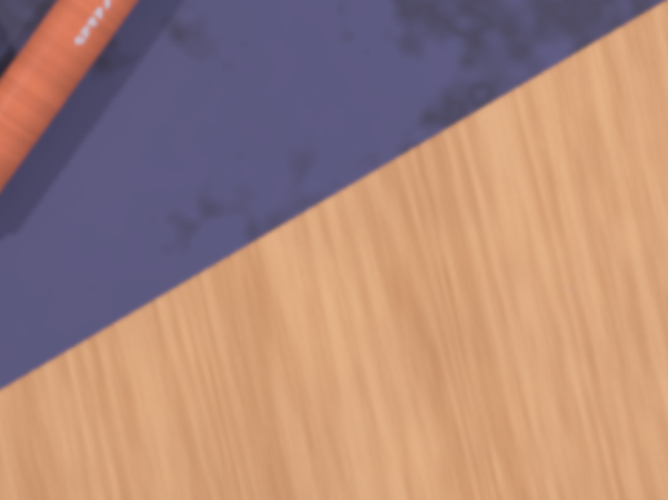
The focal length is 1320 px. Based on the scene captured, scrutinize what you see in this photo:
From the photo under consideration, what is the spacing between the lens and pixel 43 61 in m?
0.31

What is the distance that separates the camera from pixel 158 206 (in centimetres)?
32.1

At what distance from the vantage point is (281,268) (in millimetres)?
319

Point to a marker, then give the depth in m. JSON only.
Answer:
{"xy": [28, 93], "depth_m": 0.309}

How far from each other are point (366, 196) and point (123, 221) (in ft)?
0.19

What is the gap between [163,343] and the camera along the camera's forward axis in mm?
319

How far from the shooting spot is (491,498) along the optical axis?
31.4cm

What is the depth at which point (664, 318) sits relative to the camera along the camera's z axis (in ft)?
1.03

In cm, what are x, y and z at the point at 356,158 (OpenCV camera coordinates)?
(0.6, -2.2, 31.9)

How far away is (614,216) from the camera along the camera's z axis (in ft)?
1.03

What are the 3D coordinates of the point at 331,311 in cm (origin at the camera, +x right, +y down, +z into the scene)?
(-0.1, 1.5, 31.8)

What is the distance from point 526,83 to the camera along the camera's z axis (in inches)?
12.51
